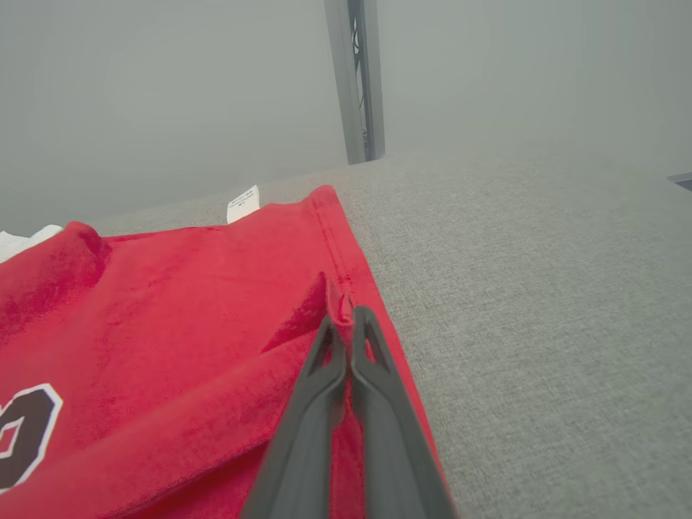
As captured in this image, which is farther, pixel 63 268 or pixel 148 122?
pixel 148 122

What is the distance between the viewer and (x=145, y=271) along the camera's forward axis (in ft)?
0.66

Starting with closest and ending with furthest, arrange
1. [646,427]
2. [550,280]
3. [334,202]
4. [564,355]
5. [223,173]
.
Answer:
[646,427] → [564,355] → [550,280] → [334,202] → [223,173]

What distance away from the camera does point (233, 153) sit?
0.56 metres

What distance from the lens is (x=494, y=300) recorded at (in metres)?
0.18

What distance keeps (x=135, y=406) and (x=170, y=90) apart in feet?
1.59

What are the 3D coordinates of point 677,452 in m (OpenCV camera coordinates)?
(0.118, 0.068, 0.120)

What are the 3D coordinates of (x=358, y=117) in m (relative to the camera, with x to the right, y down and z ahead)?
(0.021, -0.229, 0.570)

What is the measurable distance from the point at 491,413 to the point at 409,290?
7.1 centimetres

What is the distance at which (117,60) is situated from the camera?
0.45m

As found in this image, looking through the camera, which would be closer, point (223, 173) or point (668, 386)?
point (668, 386)

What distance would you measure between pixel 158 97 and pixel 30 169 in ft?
0.73

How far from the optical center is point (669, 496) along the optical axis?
11.1 cm

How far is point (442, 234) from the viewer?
8.77 inches

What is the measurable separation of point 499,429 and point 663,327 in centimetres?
9.7

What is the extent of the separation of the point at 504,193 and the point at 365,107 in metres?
0.38

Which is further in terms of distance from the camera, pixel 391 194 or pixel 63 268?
pixel 391 194

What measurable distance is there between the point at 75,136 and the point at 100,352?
0.48 meters

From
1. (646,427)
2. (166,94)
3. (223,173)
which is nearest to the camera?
(646,427)

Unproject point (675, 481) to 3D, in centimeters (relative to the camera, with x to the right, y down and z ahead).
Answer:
(11.1, 7.5, 11.4)

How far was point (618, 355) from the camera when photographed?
0.491ft

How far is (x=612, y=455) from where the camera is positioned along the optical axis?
122 mm

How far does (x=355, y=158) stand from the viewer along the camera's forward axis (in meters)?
0.61
